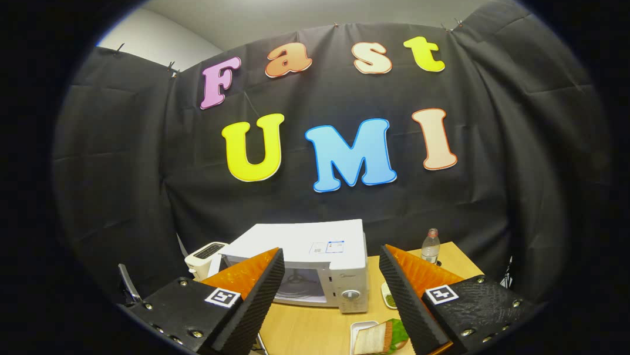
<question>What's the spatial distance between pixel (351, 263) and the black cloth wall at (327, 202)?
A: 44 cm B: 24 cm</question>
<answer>A</answer>
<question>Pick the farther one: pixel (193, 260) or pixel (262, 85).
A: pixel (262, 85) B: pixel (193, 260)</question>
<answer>A</answer>
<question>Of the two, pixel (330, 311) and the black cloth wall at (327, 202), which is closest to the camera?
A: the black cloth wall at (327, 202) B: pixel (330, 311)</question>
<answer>B</answer>
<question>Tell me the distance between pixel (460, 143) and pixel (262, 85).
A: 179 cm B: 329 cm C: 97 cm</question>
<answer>C</answer>
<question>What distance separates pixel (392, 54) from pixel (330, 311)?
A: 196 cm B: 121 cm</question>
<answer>B</answer>
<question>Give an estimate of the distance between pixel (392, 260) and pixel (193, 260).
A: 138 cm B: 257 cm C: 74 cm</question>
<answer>C</answer>
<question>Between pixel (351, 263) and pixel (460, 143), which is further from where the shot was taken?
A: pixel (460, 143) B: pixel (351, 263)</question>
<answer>A</answer>
